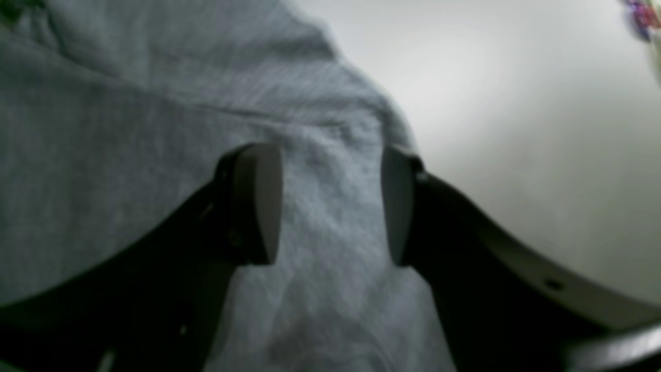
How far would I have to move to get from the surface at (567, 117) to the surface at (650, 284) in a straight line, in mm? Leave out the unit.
190

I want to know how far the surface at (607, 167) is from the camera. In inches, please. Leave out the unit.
11

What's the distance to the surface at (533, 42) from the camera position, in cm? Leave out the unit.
29

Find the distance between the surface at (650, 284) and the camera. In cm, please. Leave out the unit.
28

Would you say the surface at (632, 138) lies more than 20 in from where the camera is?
nope

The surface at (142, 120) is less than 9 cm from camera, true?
nope

